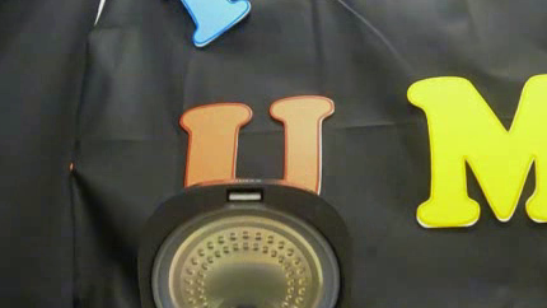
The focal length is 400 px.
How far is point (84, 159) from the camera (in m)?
0.829
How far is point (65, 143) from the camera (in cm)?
83.2
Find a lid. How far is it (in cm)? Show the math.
Location: (247, 242)
Endpoints: (139, 280), (345, 280)
Size in pixels = 345 - 139 = 206 px
Real size ≈ 20.1 cm
Depth = focal length · real size / size in pixels = 400 · 20.1 / 206 = 39.0 cm
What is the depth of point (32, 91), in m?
0.778
